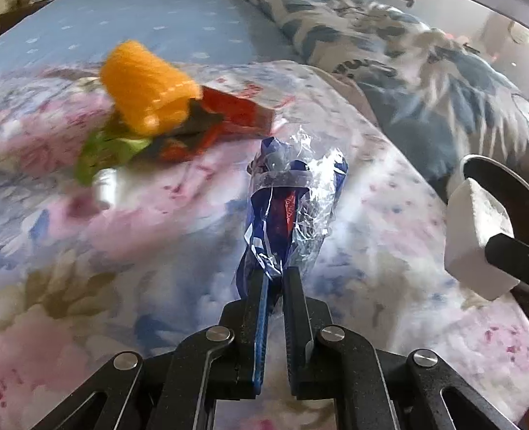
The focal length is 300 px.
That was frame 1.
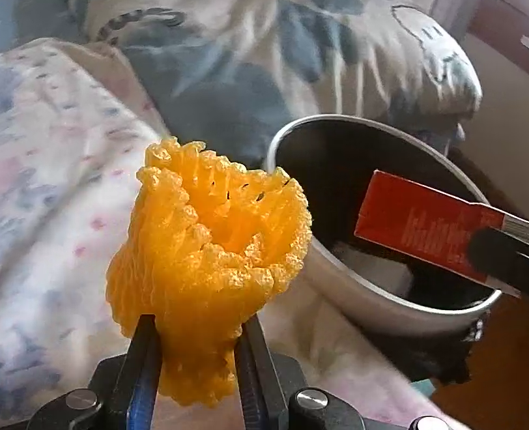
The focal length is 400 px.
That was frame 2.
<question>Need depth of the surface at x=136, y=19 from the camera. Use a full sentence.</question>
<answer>Relative to the camera, the surface at x=136, y=19 sits at a depth of 39 cm.</answer>
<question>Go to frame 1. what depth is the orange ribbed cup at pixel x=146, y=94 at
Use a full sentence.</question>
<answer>The orange ribbed cup at pixel x=146, y=94 appears at a camera distance of 19 cm.</answer>
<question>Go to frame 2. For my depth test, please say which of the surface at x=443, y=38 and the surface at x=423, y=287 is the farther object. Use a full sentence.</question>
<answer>Checking the surface at x=443, y=38 against the surface at x=423, y=287, the farther from the camera turns out to be the surface at x=443, y=38.</answer>
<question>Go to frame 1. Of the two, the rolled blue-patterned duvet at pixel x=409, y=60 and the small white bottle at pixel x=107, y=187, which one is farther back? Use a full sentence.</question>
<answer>Depth comparison of the rolled blue-patterned duvet at pixel x=409, y=60 and the small white bottle at pixel x=107, y=187: the farther is the rolled blue-patterned duvet.</answer>
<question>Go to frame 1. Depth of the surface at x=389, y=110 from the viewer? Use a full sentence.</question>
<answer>The distance between the lens and the surface at x=389, y=110 is 39 cm.</answer>
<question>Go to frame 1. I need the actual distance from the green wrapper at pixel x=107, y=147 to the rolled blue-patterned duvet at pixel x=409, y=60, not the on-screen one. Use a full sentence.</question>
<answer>The distance from the green wrapper at pixel x=107, y=147 to the rolled blue-patterned duvet at pixel x=409, y=60 is 55 cm.</answer>
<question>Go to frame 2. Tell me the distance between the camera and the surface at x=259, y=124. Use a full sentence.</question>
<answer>The range from the camera to the surface at x=259, y=124 is 36 cm.</answer>
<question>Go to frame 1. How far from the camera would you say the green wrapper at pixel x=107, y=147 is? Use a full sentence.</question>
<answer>The camera sees the green wrapper at pixel x=107, y=147 at a depth of 21 cm.</answer>
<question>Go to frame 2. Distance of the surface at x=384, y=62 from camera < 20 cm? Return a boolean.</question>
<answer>false</answer>
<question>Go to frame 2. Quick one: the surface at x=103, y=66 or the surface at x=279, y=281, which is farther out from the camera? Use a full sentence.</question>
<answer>Between the surface at x=103, y=66 and the surface at x=279, y=281, the one that lies farther from the camera is the surface at x=103, y=66.</answer>
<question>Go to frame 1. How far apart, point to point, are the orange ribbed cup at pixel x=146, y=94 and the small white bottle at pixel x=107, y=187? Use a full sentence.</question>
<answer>The segment joining the orange ribbed cup at pixel x=146, y=94 and the small white bottle at pixel x=107, y=187 has a length of 7 cm.</answer>
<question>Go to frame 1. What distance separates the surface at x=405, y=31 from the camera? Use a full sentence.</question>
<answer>The z-distance from the camera to the surface at x=405, y=31 is 66 cm.</answer>
